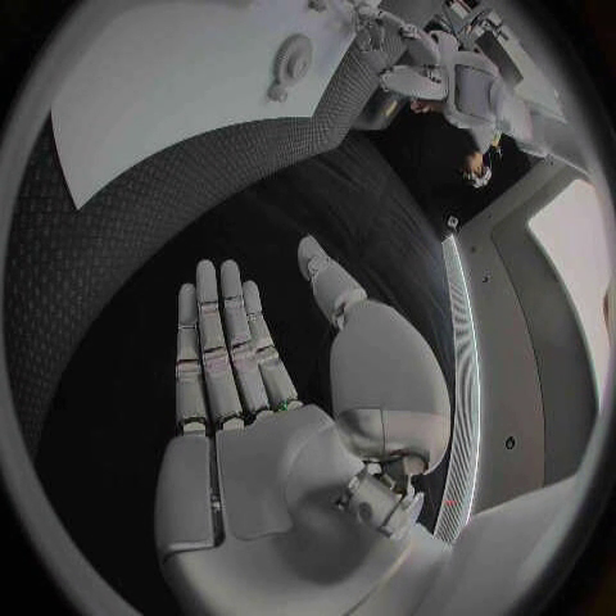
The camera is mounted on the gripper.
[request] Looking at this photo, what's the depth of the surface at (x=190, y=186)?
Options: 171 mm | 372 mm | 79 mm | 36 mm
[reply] 171 mm
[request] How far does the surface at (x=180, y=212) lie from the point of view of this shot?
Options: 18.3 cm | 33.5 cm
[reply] 18.3 cm
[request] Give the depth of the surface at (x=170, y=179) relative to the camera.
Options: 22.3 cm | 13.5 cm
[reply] 13.5 cm
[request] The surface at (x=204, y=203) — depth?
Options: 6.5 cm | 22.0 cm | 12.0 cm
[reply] 22.0 cm
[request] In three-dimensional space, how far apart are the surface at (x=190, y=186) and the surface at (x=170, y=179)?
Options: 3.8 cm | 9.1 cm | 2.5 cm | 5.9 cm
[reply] 3.8 cm
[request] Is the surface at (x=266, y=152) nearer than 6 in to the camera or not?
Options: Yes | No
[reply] No
